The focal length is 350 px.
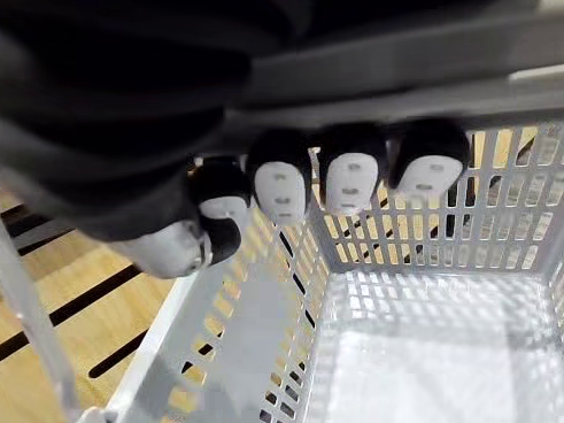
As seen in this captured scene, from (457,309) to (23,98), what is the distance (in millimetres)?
375

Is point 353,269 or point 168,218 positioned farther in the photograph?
point 353,269

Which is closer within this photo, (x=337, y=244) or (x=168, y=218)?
(x=168, y=218)

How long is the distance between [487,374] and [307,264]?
0.185 meters

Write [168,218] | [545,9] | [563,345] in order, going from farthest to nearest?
[563,345], [168,218], [545,9]

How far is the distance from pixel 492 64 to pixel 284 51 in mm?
38

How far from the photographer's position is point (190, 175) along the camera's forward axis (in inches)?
3.56

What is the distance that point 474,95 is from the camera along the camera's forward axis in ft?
0.226

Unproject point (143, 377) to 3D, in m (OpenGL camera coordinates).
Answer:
(-0.061, -0.073, -0.152)

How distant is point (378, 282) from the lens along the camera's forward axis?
0.380 meters

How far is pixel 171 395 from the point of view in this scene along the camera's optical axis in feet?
0.594

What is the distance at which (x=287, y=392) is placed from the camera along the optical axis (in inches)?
11.46

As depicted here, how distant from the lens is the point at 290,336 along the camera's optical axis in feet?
0.994

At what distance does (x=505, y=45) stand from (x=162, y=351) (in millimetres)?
170

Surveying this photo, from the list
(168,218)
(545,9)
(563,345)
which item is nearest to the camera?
(545,9)

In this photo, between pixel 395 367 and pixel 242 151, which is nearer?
pixel 242 151

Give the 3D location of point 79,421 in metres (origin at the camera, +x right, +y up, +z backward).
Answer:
(-0.081, -0.084, -0.136)

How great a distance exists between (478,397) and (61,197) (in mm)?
348

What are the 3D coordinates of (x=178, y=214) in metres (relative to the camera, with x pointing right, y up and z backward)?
(-0.024, -0.001, -0.080)

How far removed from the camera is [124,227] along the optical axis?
0.234ft

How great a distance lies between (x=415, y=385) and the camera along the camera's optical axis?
30.8 cm

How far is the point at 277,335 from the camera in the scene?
0.281m
